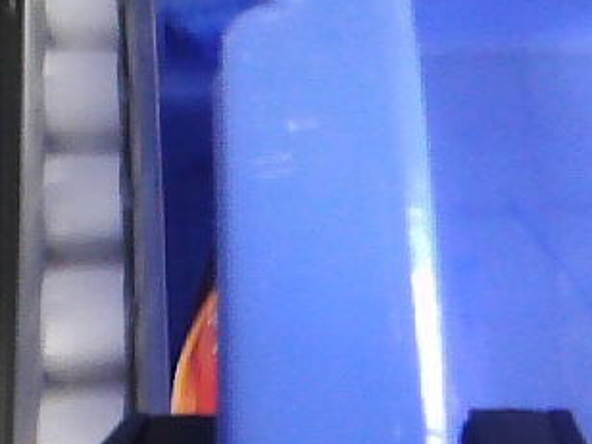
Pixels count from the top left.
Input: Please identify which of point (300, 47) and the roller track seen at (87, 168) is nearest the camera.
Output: Point (300, 47).
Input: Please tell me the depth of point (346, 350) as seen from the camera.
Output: 8.2cm.
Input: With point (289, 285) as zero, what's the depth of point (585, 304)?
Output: 18.9cm.
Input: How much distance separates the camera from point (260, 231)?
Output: 8.5cm.
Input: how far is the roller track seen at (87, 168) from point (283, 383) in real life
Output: 21.6cm.
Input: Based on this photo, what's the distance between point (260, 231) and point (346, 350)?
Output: 1.3cm.
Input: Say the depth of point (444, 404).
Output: 8.1cm.
